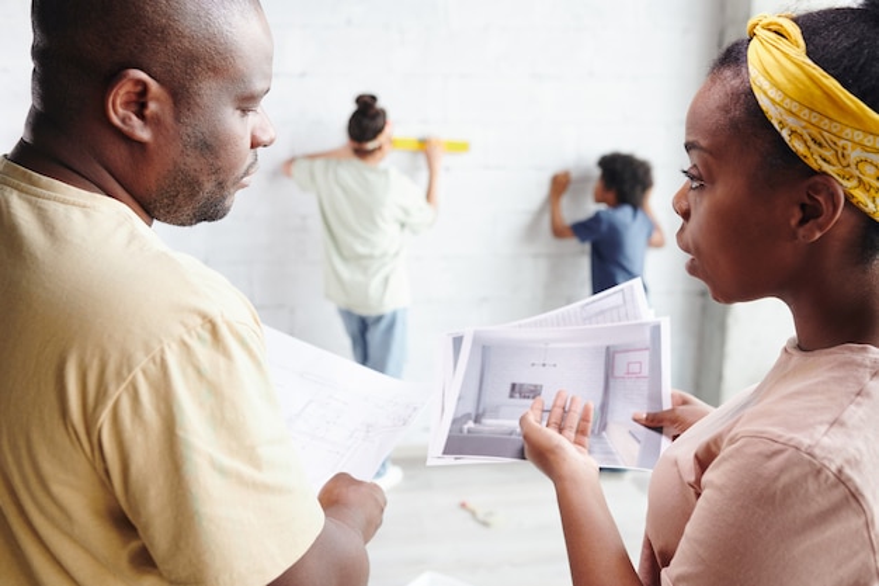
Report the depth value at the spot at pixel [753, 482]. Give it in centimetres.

roughly 187 centimetres

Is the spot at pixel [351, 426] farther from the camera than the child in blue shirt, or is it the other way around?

the child in blue shirt

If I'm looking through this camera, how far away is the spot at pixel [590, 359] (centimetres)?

roughly 238 centimetres

